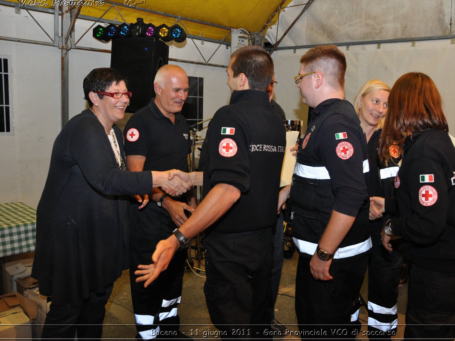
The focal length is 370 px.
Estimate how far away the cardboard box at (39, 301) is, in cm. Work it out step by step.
Endpoints: (24, 290), (48, 311)
Real span ~ 23.9 cm
Span in the image = sqrt((48 - 24)**2 + (311 - 290)**2) = 32 px
Depth = focal length * real span / span in the image = 370 * 23.9 / 32 = 276.3 cm
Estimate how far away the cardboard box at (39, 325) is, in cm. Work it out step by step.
Endpoints: (40, 309), (34, 338)
Real span ~ 22.3 cm
Span in the image = sqrt((40 - 34)**2 + (338 - 309)**2) = 30 px
Depth = focal length * real span / span in the image = 370 * 22.3 / 30 = 275.0 cm
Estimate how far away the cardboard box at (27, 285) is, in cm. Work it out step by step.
Endpoints: (15, 285), (37, 285)
Real span ~ 18.3 cm
Span in the image = 37 - 15 = 22 px
Depth = focal length * real span / span in the image = 370 * 18.3 / 22 = 307.8 cm
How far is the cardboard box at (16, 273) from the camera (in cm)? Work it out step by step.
Endpoints: (16, 260), (16, 291)
Real span ~ 27.8 cm
Span in the image = 291 - 260 = 31 px
Depth = focal length * real span / span in the image = 370 * 27.8 / 31 = 331.8 cm
